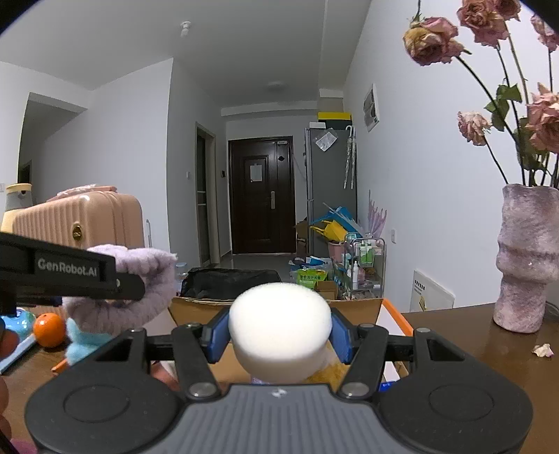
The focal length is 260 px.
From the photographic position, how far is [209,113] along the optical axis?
11.485ft

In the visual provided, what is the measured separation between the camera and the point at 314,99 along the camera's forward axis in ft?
12.228

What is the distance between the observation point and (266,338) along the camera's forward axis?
0.108m

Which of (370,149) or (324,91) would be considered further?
(324,91)

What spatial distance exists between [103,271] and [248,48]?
305.5cm

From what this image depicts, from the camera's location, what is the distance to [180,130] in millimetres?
2582

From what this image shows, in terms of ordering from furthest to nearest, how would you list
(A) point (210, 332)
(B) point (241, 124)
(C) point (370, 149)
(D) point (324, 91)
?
1. (B) point (241, 124)
2. (D) point (324, 91)
3. (C) point (370, 149)
4. (A) point (210, 332)

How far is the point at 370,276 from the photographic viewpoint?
5.999 feet

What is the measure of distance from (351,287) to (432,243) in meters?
0.891

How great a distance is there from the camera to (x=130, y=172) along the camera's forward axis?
7.832 feet

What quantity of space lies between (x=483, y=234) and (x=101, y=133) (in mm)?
3519

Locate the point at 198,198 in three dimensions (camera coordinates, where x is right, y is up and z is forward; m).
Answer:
(-1.142, 0.747, 3.465)

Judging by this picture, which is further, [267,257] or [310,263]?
[267,257]

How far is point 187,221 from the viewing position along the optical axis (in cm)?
296.6

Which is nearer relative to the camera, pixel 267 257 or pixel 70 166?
pixel 70 166

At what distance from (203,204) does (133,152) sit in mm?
1453

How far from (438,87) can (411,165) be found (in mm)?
511

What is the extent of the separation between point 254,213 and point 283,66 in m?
2.600

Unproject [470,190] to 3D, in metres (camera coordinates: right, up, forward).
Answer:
(0.669, 0.216, 0.717)

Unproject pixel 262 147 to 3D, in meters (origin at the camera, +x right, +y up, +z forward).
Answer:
(-0.310, 1.863, 4.365)

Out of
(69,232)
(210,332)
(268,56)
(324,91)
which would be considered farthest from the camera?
(324,91)

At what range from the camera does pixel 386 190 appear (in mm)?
1714

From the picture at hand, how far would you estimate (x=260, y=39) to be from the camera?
2022mm
